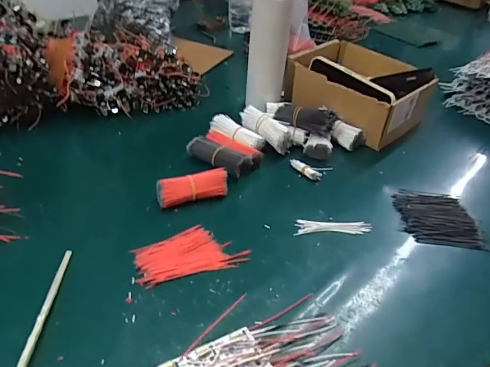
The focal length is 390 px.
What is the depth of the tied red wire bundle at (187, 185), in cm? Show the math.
Edge pixels: (156, 195), (226, 181)
Real size ≈ 9.2 cm
Apparent size = √((226 − 156)² + (195 − 181)²) = 71 px
Distance = focal length × real size / apparent size = 390 × 9.2 / 71 = 50.5 cm
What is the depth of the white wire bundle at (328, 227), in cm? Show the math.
Edge pixels: (297, 227), (371, 225)
Real size ≈ 9.4 cm
Apparent size = √((371 − 297)² + (227 − 225)²) = 74 px
Distance = focal length × real size / apparent size = 390 × 9.4 / 74 = 49.5 cm
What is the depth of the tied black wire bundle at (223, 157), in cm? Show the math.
Edge pixels: (187, 143), (250, 171)
Real size ≈ 10.0 cm
Apparent size = √((250 − 187)² + (171 − 143)²) = 69 px
Distance = focal length × real size / apparent size = 390 × 10.0 / 69 = 56.5 cm
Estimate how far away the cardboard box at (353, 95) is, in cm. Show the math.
Edge pixels: (286, 71), (424, 115)
Real size ≈ 26.2 cm
Apparent size = √((424 − 286)² + (115 − 71)²) = 145 px
Distance = focal length × real size / apparent size = 390 × 26.2 / 145 = 70.5 cm
